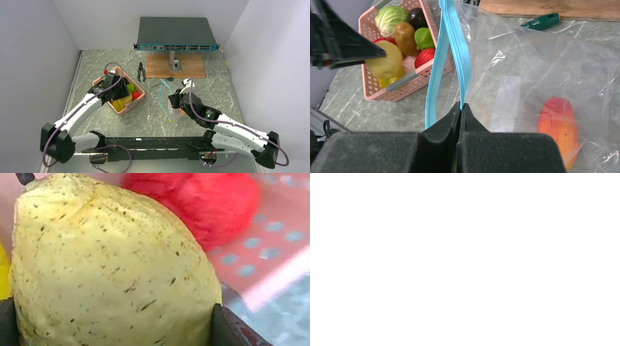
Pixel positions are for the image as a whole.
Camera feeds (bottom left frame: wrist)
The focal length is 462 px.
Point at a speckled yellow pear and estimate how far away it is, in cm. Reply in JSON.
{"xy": [113, 257], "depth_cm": 12.4}
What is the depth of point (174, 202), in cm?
20.5
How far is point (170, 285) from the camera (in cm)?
12.9
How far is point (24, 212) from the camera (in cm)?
13.3
